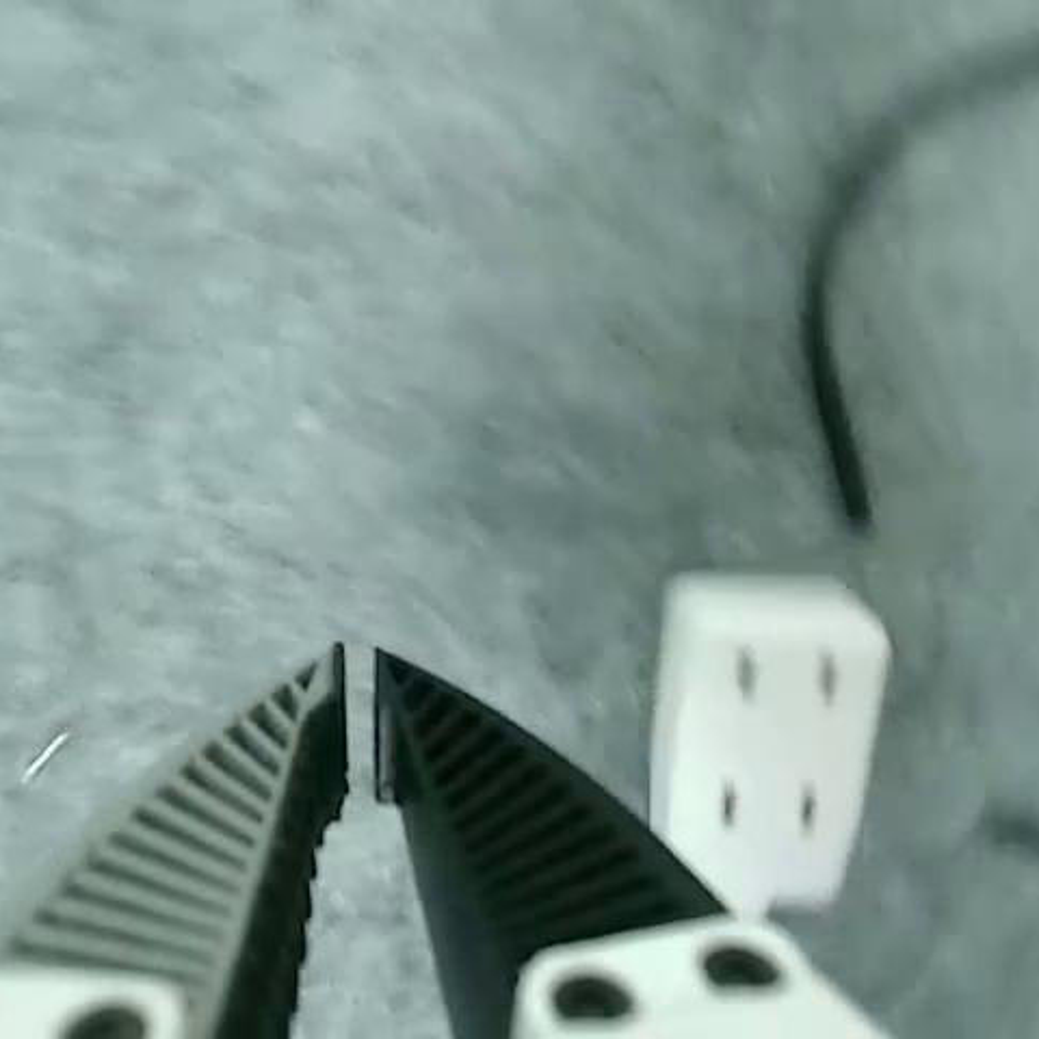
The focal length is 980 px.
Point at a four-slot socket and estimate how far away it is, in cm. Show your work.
Pixel: (771, 726)
Endpoints: (652, 733), (872, 756)
Size in pixels = √((872 - 652)² + (756 - 733)²) = 221 px
Real size ≈ 3.4 cm
Distance = focal length × real size / size in pixels = 980 × 3.4 / 221 = 15.1 cm
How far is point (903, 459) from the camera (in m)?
0.169
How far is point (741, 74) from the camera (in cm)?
16.5
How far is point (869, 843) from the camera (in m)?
0.172
